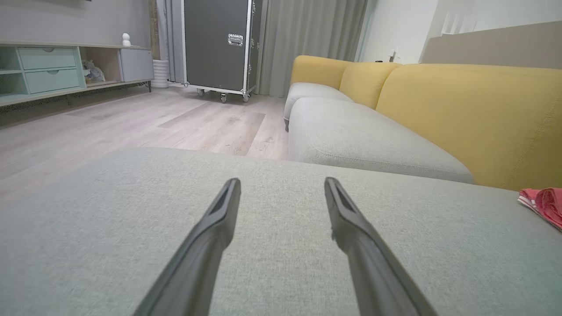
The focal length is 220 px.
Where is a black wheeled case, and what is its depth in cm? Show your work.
Position in the image: (217, 44)
Edges: (185, 51), (250, 51)
Size in pixels = 250 - 185 = 65 px
Real size: about 71.2 cm
Depth = focal length * real size / size in pixels = 220 * 71.2 / 65 = 241.0 cm
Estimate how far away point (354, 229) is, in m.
0.075
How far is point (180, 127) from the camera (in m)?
1.609
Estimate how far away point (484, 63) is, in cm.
104.3
